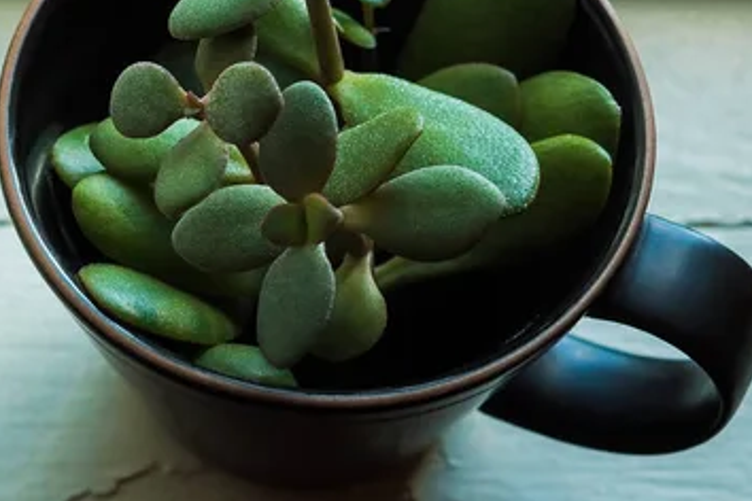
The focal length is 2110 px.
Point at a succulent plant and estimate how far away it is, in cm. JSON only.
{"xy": [326, 143], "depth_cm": 25.8}
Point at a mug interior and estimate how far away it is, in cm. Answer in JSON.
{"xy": [134, 24], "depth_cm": 32.2}
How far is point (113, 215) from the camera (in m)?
0.291
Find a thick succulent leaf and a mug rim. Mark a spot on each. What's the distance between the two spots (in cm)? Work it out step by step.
Thick succulent leaf: pixel (540, 221), depth ≈ 29.2 cm
Mug rim: pixel (300, 395), depth ≈ 27.2 cm
Difference in the image plane ≈ 4.1 cm
Depth difference = 29.2 - 27.2 = 2.0 cm
Distance = √(difference in the image plane² + depth difference²) = √(4.1² + 2.0²) = 4.6 cm
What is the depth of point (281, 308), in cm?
26.6
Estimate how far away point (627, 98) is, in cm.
29.6
